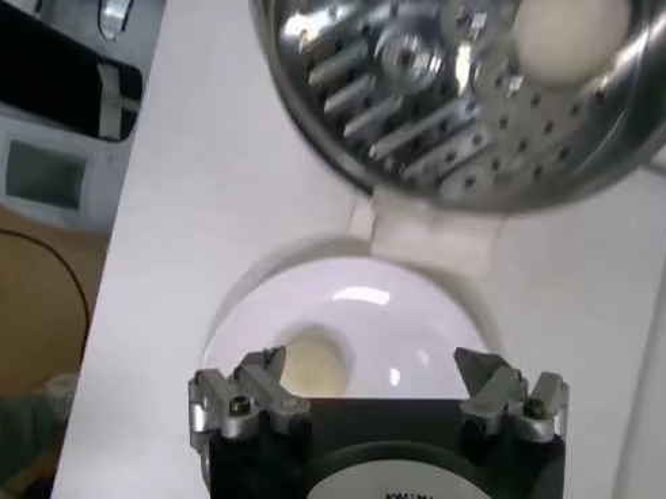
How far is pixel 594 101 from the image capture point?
1.056ft

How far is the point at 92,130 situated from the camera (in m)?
0.950

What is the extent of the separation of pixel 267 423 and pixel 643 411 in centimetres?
50.1

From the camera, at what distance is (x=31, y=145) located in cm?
97.0

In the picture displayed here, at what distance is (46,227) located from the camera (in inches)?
47.46

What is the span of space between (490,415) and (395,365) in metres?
0.331

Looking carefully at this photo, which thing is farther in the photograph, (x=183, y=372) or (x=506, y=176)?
(x=183, y=372)

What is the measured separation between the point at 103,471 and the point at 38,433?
844mm

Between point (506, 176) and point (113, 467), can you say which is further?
point (113, 467)

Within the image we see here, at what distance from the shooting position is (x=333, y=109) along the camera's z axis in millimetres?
327

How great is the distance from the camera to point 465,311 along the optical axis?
473 mm

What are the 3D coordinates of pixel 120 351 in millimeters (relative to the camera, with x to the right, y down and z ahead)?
(-225, 108, 476)

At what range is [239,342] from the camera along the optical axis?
0.455m

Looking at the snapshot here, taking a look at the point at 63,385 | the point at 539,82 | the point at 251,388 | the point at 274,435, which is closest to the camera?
the point at 274,435

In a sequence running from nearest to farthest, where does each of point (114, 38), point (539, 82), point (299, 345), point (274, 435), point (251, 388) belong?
point (274, 435)
point (251, 388)
point (539, 82)
point (299, 345)
point (114, 38)

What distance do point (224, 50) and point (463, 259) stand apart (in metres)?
0.351

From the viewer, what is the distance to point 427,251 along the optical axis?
0.945 ft

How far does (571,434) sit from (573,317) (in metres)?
0.128

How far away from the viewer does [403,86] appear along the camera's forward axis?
32.7 cm

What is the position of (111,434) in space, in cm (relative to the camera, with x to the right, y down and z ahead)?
(-23.4, 19.6, 47.5)

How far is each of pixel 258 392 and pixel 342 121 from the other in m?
0.224

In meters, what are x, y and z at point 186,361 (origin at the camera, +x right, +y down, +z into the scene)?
(-0.155, 0.119, 0.476)

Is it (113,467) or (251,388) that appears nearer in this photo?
(251,388)
